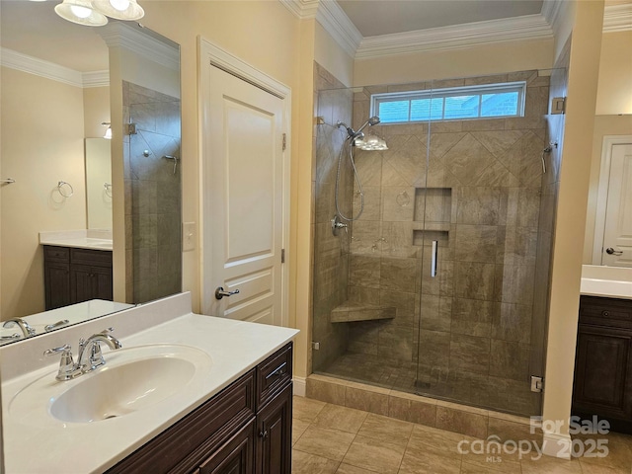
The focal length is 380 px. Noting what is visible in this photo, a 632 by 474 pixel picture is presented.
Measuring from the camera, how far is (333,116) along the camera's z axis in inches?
119

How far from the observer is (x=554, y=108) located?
237 centimetres

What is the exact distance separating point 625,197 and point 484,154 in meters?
0.99

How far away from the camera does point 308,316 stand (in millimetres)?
2865

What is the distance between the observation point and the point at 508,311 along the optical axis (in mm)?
3074

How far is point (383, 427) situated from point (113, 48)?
8.25 feet

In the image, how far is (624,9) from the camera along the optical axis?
259 cm

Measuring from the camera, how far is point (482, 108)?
304 cm

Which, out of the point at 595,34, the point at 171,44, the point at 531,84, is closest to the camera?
the point at 171,44

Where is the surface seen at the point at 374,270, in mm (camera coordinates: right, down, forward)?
(518, 292, 3396)

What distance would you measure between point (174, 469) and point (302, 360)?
74.9 inches

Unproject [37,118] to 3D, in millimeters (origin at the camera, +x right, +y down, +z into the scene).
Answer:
(-852, -363, 1176)

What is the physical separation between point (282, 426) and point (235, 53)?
1.88 m

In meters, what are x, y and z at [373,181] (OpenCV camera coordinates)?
(0.50, -0.48, 3.32)

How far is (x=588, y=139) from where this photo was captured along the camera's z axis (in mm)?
2109

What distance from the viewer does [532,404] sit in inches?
96.7

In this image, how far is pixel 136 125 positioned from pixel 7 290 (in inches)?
29.4

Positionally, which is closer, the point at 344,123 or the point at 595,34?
the point at 595,34

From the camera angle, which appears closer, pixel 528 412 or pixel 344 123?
pixel 528 412

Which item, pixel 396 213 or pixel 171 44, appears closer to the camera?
pixel 171 44

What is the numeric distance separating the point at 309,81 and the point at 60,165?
6.17 ft

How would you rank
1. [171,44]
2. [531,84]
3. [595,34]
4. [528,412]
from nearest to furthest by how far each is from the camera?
[171,44] → [595,34] → [528,412] → [531,84]

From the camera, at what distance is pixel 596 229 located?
9.14 ft
